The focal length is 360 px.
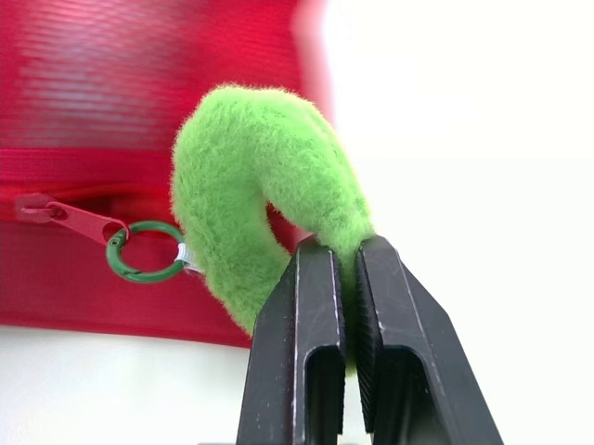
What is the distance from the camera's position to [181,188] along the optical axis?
95 mm

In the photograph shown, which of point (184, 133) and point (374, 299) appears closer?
point (374, 299)

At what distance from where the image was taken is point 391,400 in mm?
62

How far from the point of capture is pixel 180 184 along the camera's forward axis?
0.095 metres

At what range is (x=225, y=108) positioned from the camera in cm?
8.7

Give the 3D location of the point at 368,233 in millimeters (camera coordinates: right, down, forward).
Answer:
(16, 3, 82)

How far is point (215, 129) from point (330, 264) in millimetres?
43

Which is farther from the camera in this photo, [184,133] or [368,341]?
[184,133]

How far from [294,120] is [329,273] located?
3.8cm

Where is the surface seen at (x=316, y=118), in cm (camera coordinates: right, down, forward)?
(0.5, -2.6, 9.3)

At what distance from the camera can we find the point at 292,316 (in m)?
0.063

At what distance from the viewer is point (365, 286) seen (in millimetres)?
71

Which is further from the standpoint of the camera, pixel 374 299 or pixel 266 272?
pixel 266 272

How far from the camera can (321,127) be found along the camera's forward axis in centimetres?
9.2

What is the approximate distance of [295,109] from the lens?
0.088 metres

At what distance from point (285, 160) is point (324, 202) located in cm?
1.4

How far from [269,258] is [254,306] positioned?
13 mm

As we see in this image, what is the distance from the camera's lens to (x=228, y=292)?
0.310 feet

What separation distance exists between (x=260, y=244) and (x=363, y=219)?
29 mm

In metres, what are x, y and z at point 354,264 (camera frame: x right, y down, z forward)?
(0.012, 0.010, 0.079)
